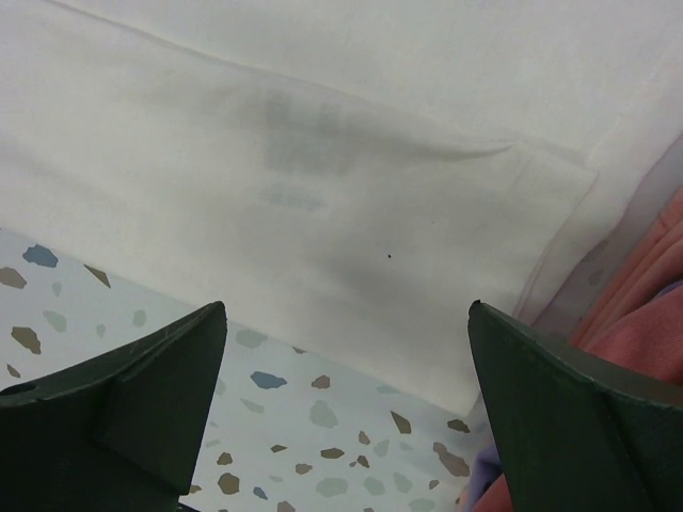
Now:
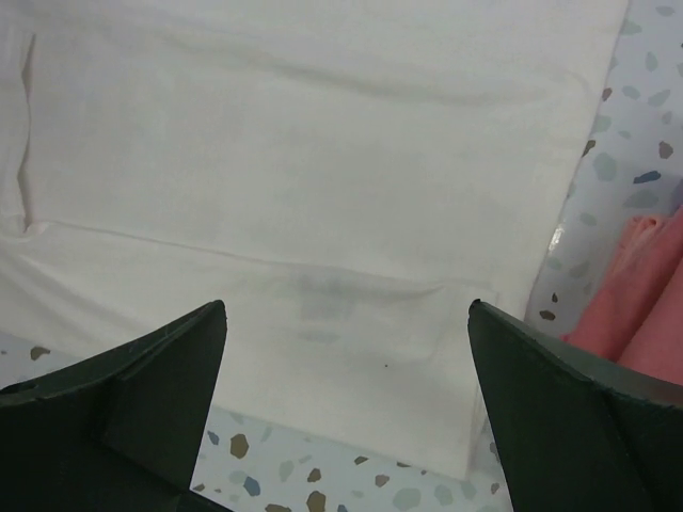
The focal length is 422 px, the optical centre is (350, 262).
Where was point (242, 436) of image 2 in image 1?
hidden
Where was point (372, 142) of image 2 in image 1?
[290, 18]
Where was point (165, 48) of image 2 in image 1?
out of view
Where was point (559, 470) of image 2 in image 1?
on the gripper
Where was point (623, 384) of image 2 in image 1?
on the gripper
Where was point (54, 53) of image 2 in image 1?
out of view
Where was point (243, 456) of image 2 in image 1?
hidden
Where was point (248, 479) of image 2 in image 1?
hidden
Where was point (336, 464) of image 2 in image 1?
[250, 450]
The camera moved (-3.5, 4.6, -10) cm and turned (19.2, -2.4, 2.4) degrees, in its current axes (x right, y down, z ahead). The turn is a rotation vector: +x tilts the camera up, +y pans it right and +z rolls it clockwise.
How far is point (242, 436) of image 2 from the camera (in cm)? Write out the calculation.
In image 1: hidden, so can't triangulate
Depth ≈ 31.1 cm
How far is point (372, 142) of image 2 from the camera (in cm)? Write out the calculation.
In image 1: (290, 18)
Lens distortion: small
Corrected for the turn = (290, 18) rotated by (-19.2, 2.4, -2.4) degrees = (308, 184)
Shift in x = 308 − 372 = -64 px
Pixels from centre = 308 − 350 = -42 px
Depth = (focal length × move right − pixels from centre × move ahead) / shift = (422 × (-3.5) − (-42) × (-10)) / (-64) = (-1477 − 420) / (-64) = -1897 / (-64) = 29.6 cm
